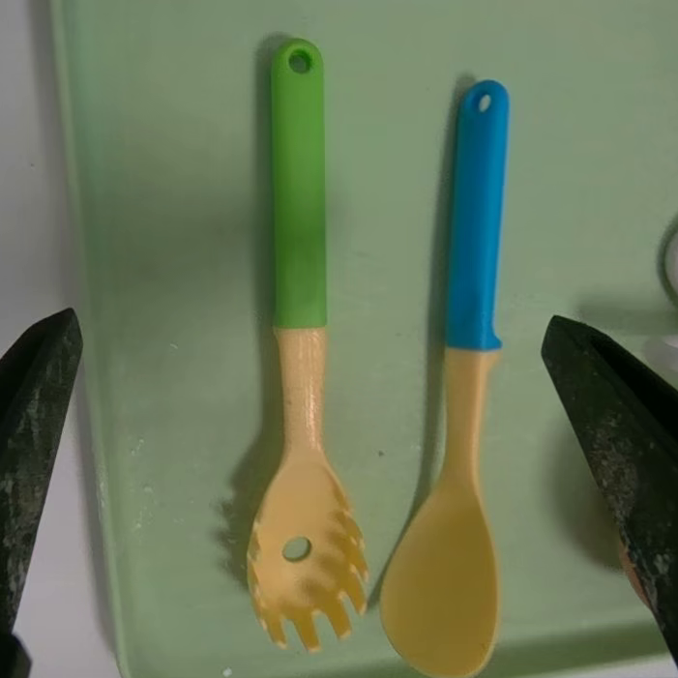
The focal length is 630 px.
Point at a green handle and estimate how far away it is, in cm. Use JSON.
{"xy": [299, 61], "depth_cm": 16.9}
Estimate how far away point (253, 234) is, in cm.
18.1
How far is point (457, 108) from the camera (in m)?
0.183
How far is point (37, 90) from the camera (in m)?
0.166
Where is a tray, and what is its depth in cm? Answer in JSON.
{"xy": [631, 153], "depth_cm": 19.4}
